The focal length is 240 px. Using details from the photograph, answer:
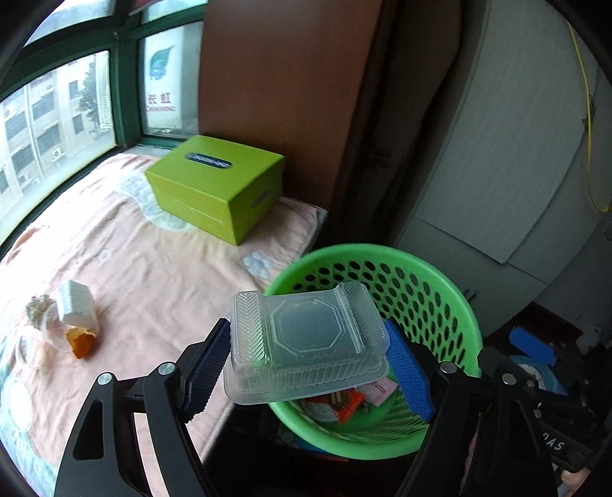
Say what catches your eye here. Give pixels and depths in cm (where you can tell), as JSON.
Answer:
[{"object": "clear plastic food container", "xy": [306, 340]}, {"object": "green mesh basket", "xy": [428, 275]}, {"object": "orange scrap", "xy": [80, 342]}, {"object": "lime green box", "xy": [216, 185], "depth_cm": 29.0}]

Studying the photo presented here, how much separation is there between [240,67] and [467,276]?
0.851 m

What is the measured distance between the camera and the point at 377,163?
62.6 centimetres

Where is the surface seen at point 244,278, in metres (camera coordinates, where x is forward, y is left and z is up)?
(0.303, 0.080, -0.024)

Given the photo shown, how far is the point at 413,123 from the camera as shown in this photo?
510mm

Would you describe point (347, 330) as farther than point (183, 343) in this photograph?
No

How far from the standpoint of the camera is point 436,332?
291mm

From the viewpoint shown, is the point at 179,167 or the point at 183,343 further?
the point at 179,167

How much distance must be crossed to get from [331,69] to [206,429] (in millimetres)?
468

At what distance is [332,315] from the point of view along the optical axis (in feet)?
0.371

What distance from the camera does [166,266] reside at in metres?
0.298

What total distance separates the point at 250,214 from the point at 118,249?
23.9 centimetres

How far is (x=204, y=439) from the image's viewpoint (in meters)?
0.167

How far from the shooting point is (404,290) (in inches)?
13.12

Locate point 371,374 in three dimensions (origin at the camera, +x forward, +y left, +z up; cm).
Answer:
(12.0, -3.8, -6.5)

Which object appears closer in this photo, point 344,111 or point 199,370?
point 199,370

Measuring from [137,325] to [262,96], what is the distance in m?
0.384

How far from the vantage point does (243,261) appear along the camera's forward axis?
0.325 m
